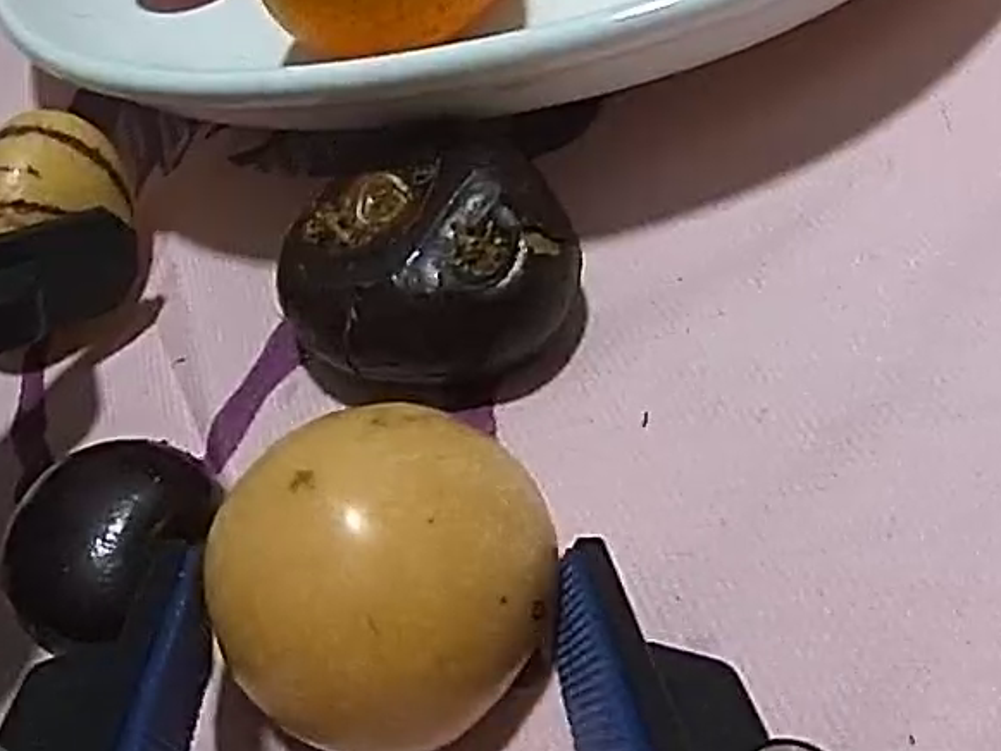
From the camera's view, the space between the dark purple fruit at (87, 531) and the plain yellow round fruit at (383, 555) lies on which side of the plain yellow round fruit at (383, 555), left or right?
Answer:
Left
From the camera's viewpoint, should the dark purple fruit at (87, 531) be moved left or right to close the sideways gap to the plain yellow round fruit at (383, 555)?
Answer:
Right
